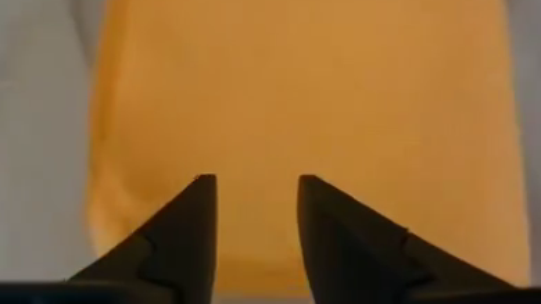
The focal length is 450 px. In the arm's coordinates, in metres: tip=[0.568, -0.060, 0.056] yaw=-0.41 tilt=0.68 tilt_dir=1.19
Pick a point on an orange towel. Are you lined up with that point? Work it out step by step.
Orange towel: at (305, 57)
Spot straight below the gripper: (256, 224)
Error right in the picture ≈ 0.021 m
Error up in the picture ≈ 0.065 m
Picture right, in the arm's axes = (cos(yaw), sin(yaw)) = (cos(-0.41), sin(-0.41)) = (0.917, -0.399)
Picture up, in the arm's axes = (-sin(yaw), cos(yaw)) = (0.399, 0.917)
Move = error right · picture right + error up · picture up = 0.021 · (0.917, -0.399) + 0.065 · (0.399, 0.917) = (0.045, 0.051) m
Target = tip + move = (0.568, -0.060) + (0.045, 0.051) = (0.613, -0.009) m
Length of the move = √(0.045² + 0.051²) = 0.068 m
Lined up (within 0.02 m)? 0.068 ≥ 0.02, so no
